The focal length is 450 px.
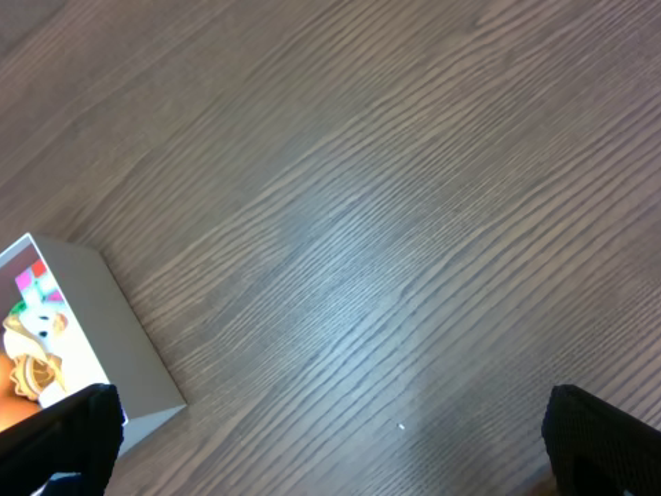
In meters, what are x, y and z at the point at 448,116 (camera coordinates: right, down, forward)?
(0.113, -0.126, 0.430)

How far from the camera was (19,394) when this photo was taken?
0.40m

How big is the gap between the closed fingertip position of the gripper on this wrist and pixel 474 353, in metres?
0.32

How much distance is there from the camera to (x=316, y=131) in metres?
0.45

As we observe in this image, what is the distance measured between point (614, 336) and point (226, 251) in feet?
1.16

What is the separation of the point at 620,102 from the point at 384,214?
0.765 feet

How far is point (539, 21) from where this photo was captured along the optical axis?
431 mm

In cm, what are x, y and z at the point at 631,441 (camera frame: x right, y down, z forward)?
(4.6, 3.0, 6.9)

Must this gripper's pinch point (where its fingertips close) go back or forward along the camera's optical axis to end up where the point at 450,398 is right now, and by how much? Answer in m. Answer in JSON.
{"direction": "forward", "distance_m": 0.285}

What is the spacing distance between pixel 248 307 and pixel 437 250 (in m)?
0.19

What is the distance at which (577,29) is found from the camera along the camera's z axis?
42.2cm

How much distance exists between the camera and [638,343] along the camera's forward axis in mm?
361

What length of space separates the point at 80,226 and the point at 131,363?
0.18m

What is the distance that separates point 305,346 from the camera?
0.41m

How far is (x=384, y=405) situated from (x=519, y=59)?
1.139ft

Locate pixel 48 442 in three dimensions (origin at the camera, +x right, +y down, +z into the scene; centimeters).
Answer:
(-4.6, 3.2, 7.2)

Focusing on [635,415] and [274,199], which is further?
[274,199]

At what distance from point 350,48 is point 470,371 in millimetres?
338

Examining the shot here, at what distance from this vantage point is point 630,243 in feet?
1.24

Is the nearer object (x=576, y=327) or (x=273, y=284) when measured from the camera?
(x=576, y=327)

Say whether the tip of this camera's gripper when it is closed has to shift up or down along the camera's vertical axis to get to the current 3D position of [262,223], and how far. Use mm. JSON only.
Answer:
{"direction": "up", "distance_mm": 58}

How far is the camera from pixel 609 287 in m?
0.37

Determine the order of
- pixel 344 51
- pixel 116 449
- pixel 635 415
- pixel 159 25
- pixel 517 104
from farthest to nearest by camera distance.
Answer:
1. pixel 159 25
2. pixel 344 51
3. pixel 517 104
4. pixel 635 415
5. pixel 116 449

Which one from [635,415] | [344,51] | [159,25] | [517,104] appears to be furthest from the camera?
[159,25]

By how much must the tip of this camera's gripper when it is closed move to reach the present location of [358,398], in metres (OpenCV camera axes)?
(0.026, 0.099, 0.300)

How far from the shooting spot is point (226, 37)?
49.6 centimetres
